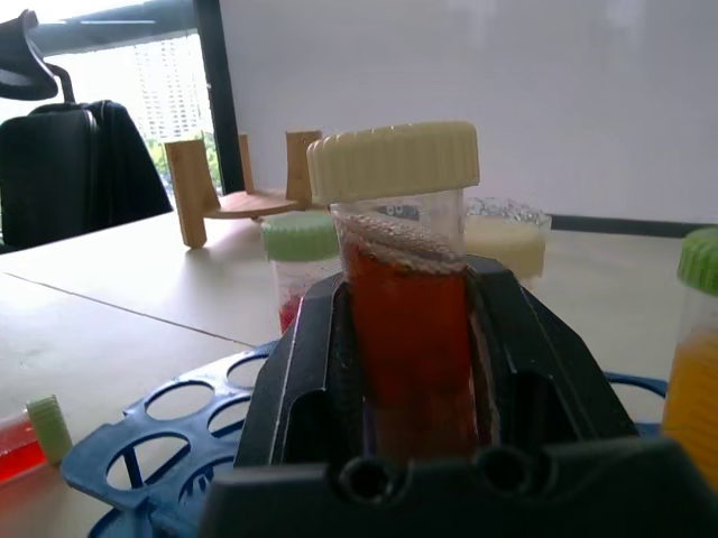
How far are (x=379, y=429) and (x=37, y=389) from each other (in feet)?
0.852

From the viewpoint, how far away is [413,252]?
0.253 feet

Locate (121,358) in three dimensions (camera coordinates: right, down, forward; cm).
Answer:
(-15.6, 6.1, 29.6)

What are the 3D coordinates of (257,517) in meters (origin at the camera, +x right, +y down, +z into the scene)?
(-0.012, 0.031, 0.054)

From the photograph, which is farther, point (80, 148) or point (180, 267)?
point (80, 148)

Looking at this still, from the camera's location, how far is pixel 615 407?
2.45 inches

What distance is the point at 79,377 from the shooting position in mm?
273

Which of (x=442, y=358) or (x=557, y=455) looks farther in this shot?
(x=442, y=358)

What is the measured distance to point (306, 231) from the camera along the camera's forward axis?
0.530 ft

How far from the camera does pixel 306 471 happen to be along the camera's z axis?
0.060 metres

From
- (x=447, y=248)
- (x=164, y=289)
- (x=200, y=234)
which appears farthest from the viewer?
(x=200, y=234)

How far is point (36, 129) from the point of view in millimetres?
998

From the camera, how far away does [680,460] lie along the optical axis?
51mm

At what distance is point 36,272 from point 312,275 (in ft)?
1.479

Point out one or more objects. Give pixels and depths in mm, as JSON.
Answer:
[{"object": "dark brown tube", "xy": [411, 325], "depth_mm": 78}]

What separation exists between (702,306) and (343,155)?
104 mm

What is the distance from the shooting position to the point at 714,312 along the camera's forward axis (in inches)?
4.33

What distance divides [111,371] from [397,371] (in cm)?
26.0
